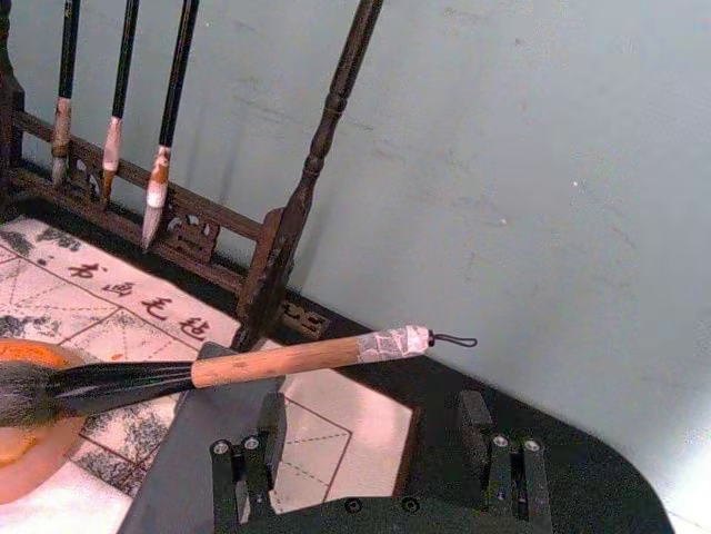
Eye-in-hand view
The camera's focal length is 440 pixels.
- Camera distance of point (559, 273)? Tell me briefly.
- In camera coordinates, point (559, 273) has a depth of 390 millimeters.
- From where this photo was taken, how far away is point (700, 104)? Tell me briefly.
- Point (700, 104) is at a depth of 317 millimeters.
- What distance separates point (101, 303) from the camera? Use a full sentence.
- The distance from the camera to point (101, 303) comes out to 341 millimeters.
- Which one is farther, camera-wise: point (539, 392) or point (669, 270)? Use a full sentence.
- Of point (539, 392) and point (669, 270), the camera is farther from point (539, 392).
- Distance from point (229, 63) to point (539, 392)? Tell me briefly.
- distance from point (539, 392) to point (229, 63) is roughly 437 millimeters
- Quick one: depth of point (532, 198)? Tell me briefly.
- In camera coordinates, point (532, 198) has a depth of 373 millimeters.
